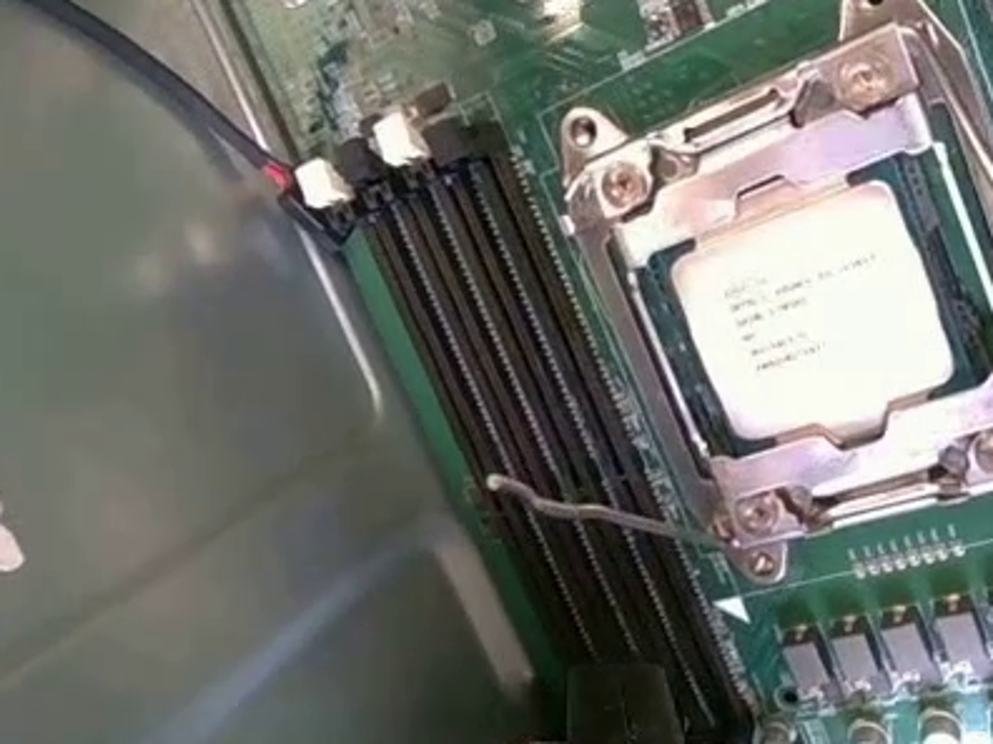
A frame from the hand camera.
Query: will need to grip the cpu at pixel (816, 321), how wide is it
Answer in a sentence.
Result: The cpu at pixel (816, 321) is roughly 4.2 cm across.
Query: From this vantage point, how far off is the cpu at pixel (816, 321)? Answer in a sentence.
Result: The estimated depth of the cpu at pixel (816, 321) from the camera is 17.9 cm.
